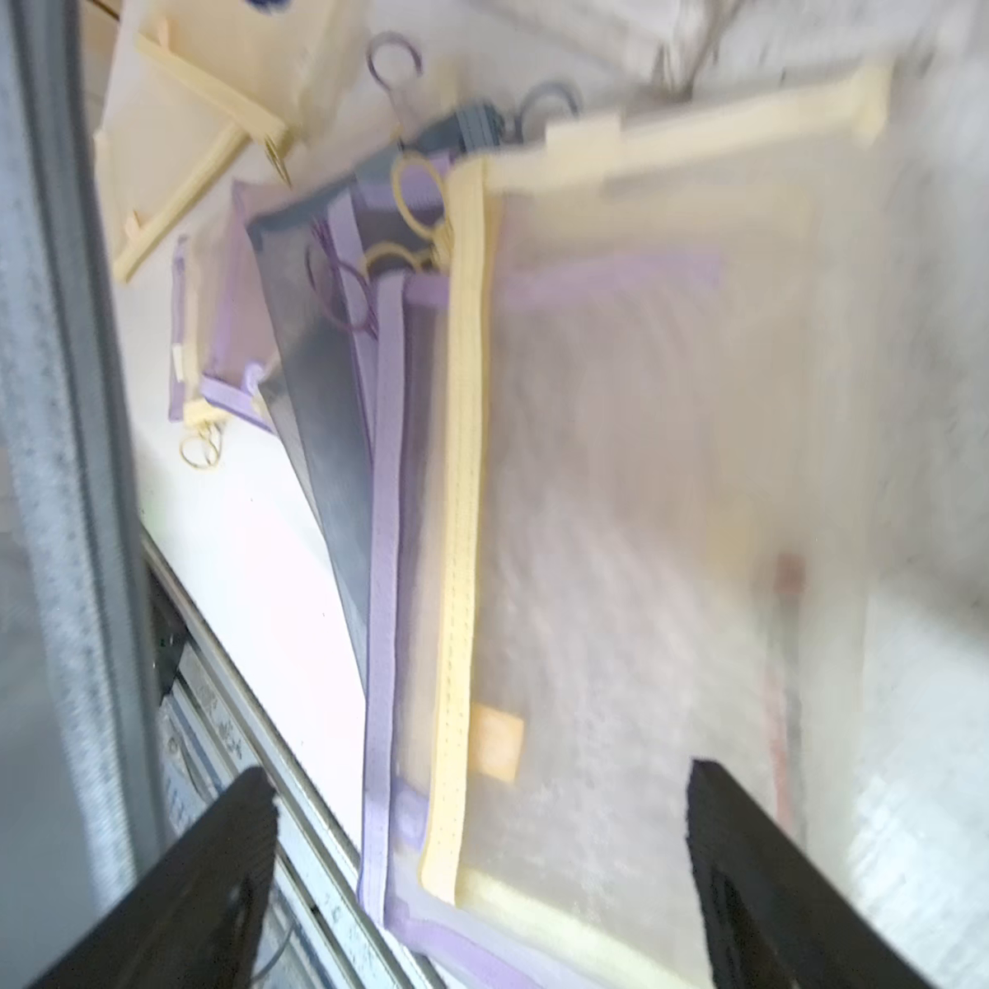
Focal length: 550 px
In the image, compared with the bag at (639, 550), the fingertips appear lower.
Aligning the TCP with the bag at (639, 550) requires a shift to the right.
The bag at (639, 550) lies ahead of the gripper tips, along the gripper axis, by 0.095 m.
